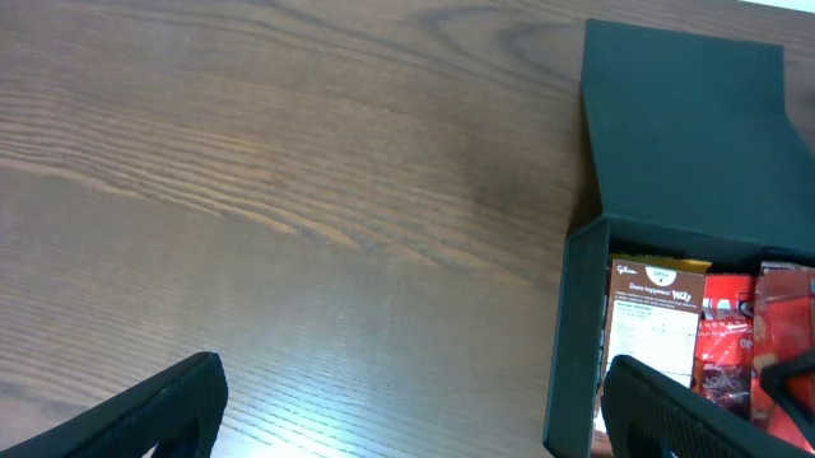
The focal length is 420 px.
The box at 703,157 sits 373 mm from the gripper's fingertips.
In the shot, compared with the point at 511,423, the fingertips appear higher.
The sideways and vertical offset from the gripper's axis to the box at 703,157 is 252 mm right and 27 mm down.
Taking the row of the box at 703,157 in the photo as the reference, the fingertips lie below it.
